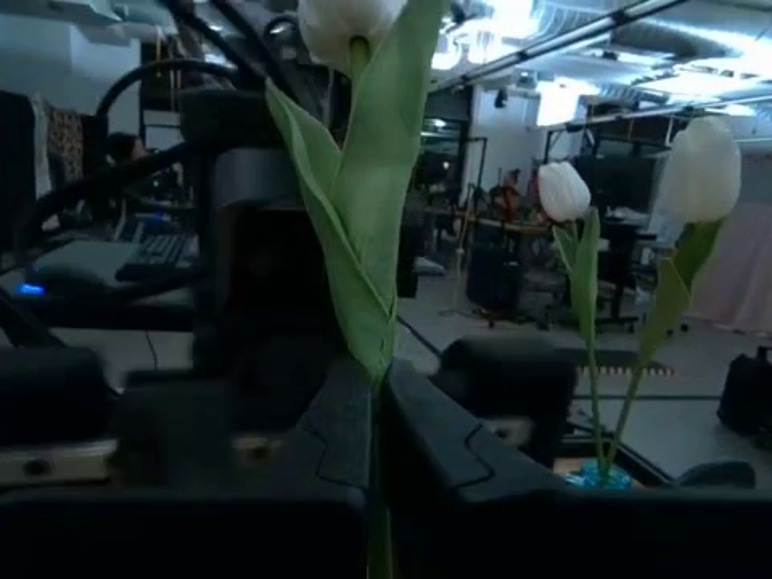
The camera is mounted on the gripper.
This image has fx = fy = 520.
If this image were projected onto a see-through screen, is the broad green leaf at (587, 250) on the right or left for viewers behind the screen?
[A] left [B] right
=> [A] left
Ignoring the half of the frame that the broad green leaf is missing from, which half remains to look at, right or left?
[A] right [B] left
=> [A] right
